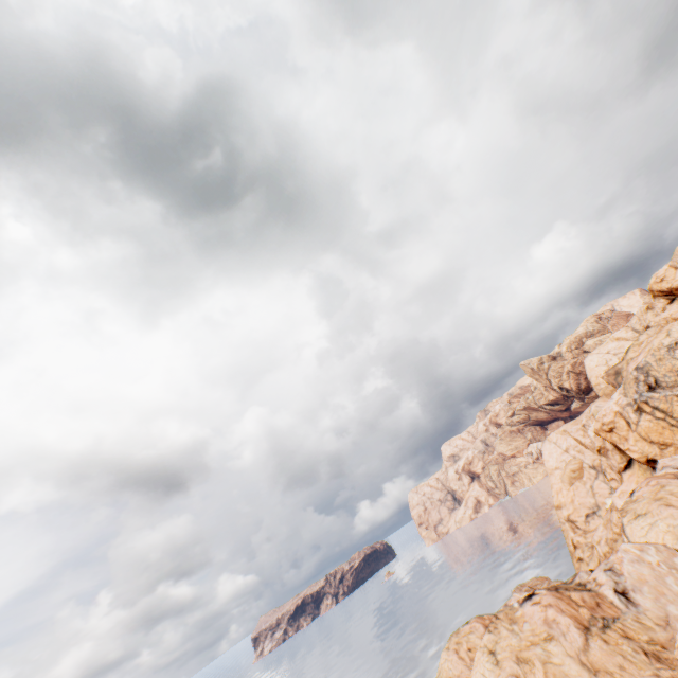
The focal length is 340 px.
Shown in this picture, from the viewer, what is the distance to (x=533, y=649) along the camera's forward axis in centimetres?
1861

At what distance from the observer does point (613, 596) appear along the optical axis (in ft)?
67.1

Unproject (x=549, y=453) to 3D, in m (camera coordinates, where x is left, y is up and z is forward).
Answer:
(-45.98, -25.13, 74.12)

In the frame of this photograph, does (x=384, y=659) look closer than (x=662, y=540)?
No

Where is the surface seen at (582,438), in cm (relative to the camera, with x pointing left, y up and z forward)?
(-4702, -1916, 6556)

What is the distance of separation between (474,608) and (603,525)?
125ft

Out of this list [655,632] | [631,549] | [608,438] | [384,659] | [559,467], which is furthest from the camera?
[384,659]

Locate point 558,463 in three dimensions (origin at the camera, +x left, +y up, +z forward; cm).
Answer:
(-4653, -2635, 7175)

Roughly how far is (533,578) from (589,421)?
32.5 metres

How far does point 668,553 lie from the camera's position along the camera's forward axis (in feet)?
73.6

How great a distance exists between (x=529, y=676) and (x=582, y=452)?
62.0 m

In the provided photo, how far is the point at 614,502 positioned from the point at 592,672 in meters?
44.6

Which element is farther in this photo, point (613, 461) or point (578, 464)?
point (578, 464)

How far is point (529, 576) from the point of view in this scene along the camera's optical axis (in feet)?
233

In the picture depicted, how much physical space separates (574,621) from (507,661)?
4484 mm

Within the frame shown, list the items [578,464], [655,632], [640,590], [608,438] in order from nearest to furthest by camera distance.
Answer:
[655,632] → [640,590] → [608,438] → [578,464]

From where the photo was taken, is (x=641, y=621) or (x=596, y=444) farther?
(x=596, y=444)

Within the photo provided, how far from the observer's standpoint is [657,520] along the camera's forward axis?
25.3 metres

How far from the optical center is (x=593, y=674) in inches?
671

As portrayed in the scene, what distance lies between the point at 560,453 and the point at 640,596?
59715 mm

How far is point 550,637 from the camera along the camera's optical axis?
18.9 m

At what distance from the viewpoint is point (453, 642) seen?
40.6m

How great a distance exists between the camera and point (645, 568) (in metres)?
21.6
